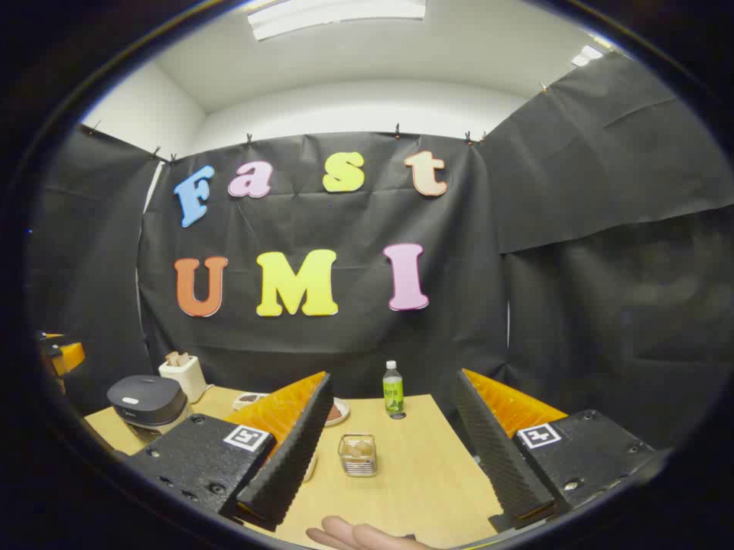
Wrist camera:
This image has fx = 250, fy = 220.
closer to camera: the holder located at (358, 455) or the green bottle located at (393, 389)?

the holder

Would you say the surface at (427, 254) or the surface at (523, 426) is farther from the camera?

the surface at (427, 254)

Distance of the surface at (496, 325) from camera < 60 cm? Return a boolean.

false

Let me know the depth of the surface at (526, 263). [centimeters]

87.5 cm

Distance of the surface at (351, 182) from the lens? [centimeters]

109.2 cm

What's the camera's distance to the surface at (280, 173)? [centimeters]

108.0 cm

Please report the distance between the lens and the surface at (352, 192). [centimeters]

109.4 cm

